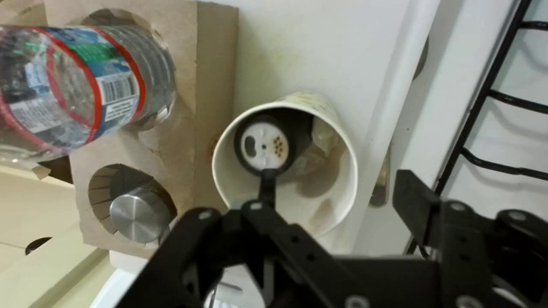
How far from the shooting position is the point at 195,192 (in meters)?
0.25

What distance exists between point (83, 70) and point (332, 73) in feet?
0.60

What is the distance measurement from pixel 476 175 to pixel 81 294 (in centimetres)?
57.9

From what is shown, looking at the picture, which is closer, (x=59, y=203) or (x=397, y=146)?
(x=397, y=146)

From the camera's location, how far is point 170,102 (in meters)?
0.22

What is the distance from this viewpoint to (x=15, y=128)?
142 mm

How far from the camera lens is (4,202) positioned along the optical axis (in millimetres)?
760

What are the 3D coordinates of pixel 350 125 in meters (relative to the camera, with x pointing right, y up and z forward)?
(0.066, 0.026, 0.278)

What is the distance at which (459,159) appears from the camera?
1.060 feet

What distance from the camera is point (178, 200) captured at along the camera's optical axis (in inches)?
9.82

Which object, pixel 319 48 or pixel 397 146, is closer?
pixel 319 48

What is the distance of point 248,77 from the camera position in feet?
0.92

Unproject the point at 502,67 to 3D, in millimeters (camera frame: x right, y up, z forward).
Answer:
(206, 80, 286)

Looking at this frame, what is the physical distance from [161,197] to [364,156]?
178 millimetres

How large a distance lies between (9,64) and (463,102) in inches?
12.72

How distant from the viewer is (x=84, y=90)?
15.3 cm

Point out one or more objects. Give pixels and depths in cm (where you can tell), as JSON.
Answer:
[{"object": "cup", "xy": [342, 193]}, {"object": "dark shaker", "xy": [264, 146], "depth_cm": 18.6}, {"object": "metal-lidded jar", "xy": [138, 216], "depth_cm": 24.7}]

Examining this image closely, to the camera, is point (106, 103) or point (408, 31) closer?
point (106, 103)
